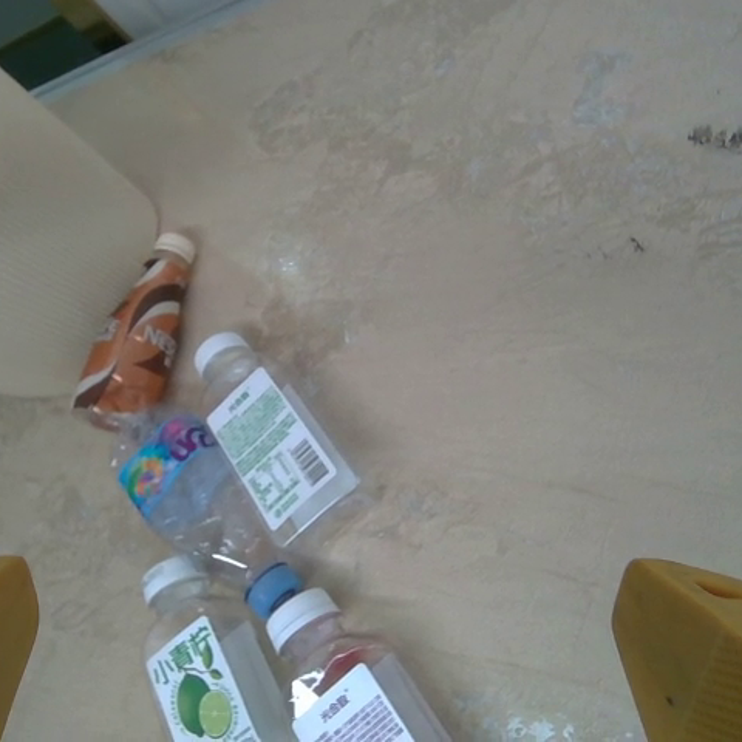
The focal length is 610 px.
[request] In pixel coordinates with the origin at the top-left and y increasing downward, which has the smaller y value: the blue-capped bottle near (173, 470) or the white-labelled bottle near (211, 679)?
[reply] The blue-capped bottle.
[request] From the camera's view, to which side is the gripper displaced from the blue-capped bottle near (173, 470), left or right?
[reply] Right.
